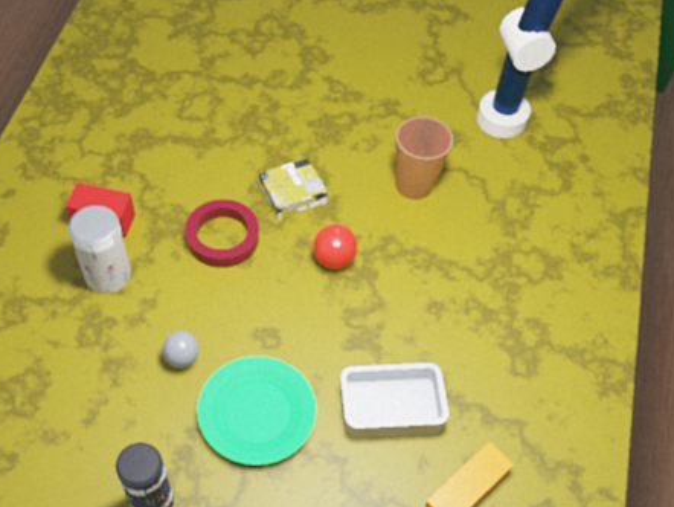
I'd like to know the distance between the can at (145, 481) and the cup at (421, 142). In m, please. Answer in JSON.
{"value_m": 0.67}
I'd like to know the distance between the box at (293, 188) and the ball at (180, 348). In m, please. Answer in JSON.
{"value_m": 0.32}
I'd like to know the distance between the surface at (249, 411) and the surface at (461, 150). In m, please. Answer in JSON.
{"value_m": 0.56}
I'd like to know the distance between the surface at (223, 443) and the surface at (427, 150). In m, please. Answer in JSON.
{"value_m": 0.55}
I'd like to know the distance between the surface at (252, 463) and the surface at (441, 132). In m, please. Answer in JSON.
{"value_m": 0.56}
Looking at this photo, what's the depth of the box at (293, 188)? In m, please. Answer in JSON.
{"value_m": 1.31}
In this image, which is closer: the surface at (461, 150) or the can at (145, 481)? Answer in JSON.
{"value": "can at (145, 481)"}
Let me know the depth of the surface at (252, 463). In m, please. Answer in JSON.
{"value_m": 1.07}
